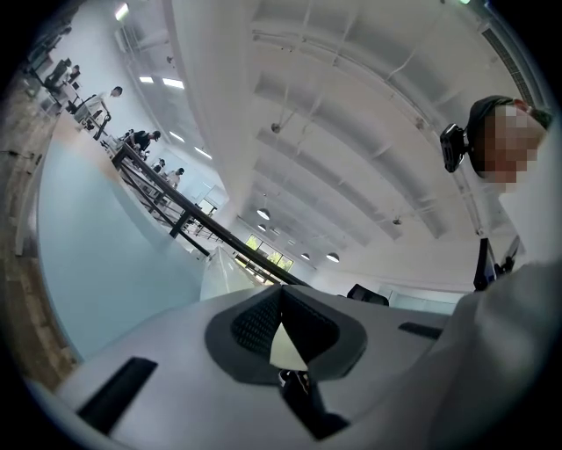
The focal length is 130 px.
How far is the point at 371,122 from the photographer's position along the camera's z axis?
1586 mm

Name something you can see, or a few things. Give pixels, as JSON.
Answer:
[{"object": "panel", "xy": [287, 345]}]

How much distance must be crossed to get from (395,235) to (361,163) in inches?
104.58

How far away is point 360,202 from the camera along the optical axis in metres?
3.26

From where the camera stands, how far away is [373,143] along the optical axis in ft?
6.06

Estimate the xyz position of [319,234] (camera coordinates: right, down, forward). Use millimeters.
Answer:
(1610, 485, 5574)

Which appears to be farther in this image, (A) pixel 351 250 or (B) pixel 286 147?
(A) pixel 351 250

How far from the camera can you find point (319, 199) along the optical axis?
4.15m

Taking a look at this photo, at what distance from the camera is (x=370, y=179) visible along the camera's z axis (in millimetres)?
2513

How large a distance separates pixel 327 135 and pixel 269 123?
1.46 metres

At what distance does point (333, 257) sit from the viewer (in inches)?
162.02

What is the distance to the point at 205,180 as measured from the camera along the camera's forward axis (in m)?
4.84

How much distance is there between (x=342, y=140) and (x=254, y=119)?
7.013 ft

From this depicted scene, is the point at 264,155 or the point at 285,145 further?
the point at 264,155

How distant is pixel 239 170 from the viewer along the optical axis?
155.21 inches

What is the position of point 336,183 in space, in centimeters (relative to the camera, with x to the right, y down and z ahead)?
(142.4, -103.0, 321.9)

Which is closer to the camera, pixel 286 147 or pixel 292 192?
pixel 286 147

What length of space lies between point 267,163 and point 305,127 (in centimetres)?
203.8
